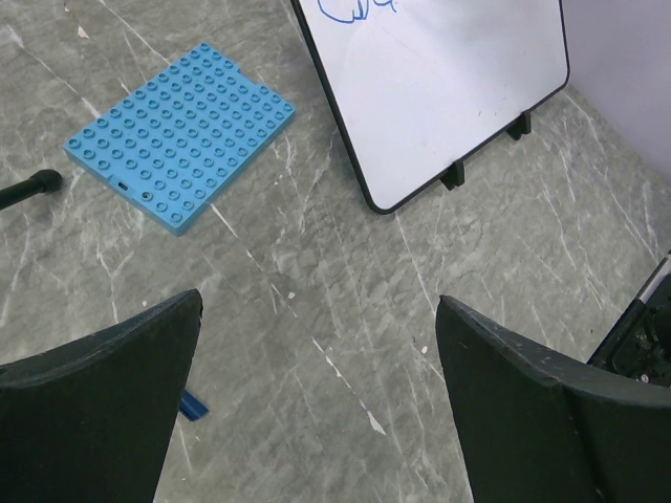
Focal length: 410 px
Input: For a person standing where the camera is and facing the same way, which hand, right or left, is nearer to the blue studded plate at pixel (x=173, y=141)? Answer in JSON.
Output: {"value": "left"}
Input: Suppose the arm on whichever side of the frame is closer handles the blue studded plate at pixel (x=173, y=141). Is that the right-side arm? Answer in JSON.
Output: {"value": "no"}
